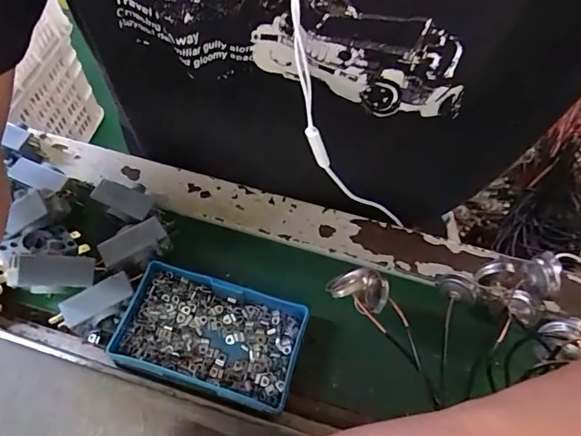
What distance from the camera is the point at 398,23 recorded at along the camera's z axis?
0.23 m

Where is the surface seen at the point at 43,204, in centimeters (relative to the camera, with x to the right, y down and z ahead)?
(-17.1, -0.9, 31.1)

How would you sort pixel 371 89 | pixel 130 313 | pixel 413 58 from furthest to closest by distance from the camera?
pixel 130 313 > pixel 371 89 > pixel 413 58

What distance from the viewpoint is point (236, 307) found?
0.32 m

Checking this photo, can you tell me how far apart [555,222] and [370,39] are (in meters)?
0.69

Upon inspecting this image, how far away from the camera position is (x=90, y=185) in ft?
1.20

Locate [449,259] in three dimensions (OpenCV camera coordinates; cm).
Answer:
(11.7, 3.1, 35.0)

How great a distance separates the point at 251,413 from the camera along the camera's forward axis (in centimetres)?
28.1

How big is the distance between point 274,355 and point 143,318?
9.2 cm

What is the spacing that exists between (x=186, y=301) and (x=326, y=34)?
19.4 centimetres

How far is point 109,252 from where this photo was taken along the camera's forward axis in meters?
0.32

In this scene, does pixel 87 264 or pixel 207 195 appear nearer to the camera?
pixel 87 264

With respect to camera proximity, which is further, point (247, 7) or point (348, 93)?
point (348, 93)

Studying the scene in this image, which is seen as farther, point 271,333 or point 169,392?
point 271,333

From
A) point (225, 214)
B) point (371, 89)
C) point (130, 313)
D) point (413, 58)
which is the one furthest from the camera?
point (225, 214)

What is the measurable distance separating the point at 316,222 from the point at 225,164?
0.09m

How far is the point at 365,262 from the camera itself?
1.139ft

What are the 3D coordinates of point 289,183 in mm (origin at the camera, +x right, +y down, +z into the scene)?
(-1, -28, 371)

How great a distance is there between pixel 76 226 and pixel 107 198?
3.7 centimetres

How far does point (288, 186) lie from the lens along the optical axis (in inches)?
14.63

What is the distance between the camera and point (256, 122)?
0.36 m

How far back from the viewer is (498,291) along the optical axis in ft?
1.07

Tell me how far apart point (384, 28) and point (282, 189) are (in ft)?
0.55
